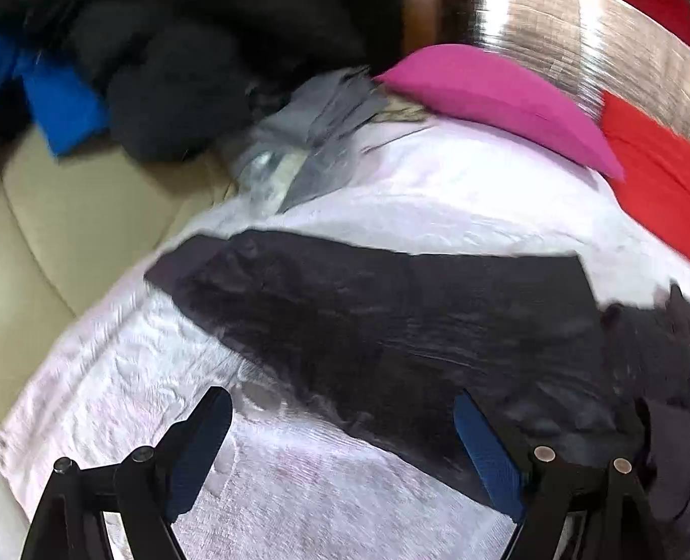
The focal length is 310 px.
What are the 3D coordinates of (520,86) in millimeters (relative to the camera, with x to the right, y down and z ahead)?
(262, -297, 343)

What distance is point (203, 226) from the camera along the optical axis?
36.1 centimetres

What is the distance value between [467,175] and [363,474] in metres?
0.416

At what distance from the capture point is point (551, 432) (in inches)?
4.83

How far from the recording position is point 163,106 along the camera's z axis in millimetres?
224

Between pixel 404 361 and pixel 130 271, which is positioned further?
pixel 130 271

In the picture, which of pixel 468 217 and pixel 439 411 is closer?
pixel 439 411

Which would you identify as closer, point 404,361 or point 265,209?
point 404,361

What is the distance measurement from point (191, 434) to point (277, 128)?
0.363 meters

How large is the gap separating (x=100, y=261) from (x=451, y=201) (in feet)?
1.513

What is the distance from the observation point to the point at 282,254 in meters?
0.280

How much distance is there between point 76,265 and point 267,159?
264 millimetres

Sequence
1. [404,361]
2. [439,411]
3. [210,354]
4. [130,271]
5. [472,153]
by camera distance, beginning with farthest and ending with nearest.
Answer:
[472,153]
[130,271]
[210,354]
[404,361]
[439,411]

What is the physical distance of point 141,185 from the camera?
0.290 m

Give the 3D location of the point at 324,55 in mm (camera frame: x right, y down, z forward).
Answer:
(-29, -335, 371)

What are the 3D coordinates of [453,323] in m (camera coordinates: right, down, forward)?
(0.074, 0.029, 0.201)

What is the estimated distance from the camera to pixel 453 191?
42.7 centimetres

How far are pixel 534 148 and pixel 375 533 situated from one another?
0.534 metres

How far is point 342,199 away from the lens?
415 mm

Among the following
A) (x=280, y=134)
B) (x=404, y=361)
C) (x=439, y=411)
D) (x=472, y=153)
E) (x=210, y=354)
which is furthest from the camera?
(x=472, y=153)

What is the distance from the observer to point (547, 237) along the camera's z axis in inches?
13.71

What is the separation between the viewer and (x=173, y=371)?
214 millimetres

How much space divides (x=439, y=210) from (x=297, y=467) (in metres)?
0.358
